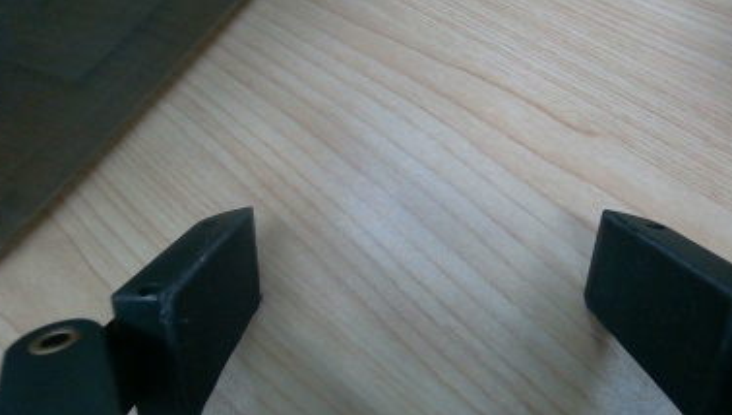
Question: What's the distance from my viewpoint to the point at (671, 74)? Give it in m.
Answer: 0.132

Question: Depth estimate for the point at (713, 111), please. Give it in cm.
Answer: 12.4

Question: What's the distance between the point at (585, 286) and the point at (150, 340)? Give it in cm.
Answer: 9.3

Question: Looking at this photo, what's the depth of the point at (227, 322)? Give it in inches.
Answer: 3.0

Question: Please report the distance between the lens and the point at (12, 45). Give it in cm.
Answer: 14.7

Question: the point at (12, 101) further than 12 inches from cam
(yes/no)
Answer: no

